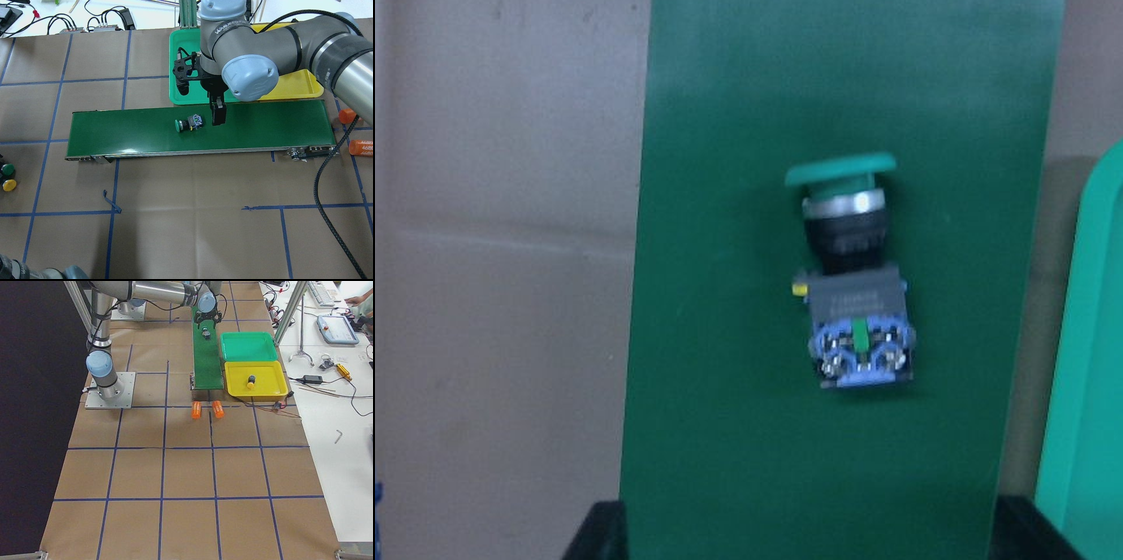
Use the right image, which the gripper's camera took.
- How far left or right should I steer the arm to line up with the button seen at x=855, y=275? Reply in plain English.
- Just about 21 mm right.
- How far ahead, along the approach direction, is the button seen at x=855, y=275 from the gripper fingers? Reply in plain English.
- 63 mm.
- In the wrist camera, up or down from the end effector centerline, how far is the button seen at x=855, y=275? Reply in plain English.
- Approximately 60 mm up.
